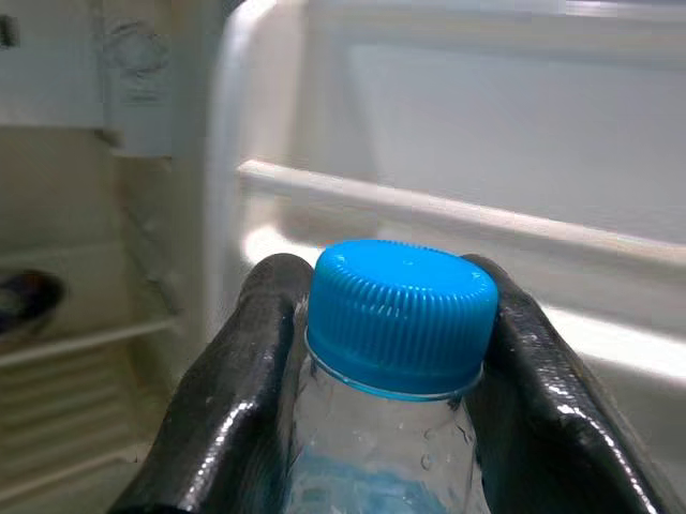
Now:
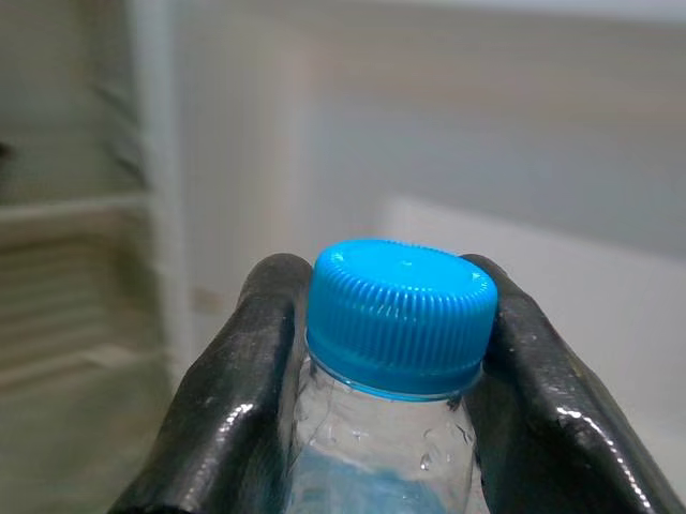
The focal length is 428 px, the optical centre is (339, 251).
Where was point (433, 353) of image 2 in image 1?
on the gripper
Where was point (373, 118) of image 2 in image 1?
hidden
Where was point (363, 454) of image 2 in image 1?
moved
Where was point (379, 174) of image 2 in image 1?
hidden
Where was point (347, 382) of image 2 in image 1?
moved
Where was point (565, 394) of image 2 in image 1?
on the gripper
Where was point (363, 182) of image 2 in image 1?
hidden
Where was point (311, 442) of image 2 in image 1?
moved
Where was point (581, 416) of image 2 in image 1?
on the gripper
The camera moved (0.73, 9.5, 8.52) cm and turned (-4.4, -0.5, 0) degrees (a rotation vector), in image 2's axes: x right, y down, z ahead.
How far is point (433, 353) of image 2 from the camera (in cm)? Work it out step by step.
Same point in image 1: it moves with the camera, so can't triangulate
Depth by eye ≈ 6.1 cm
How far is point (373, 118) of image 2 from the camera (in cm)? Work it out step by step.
Same point in image 1: hidden, so can't triangulate
Depth by eye ≈ 21.3 cm
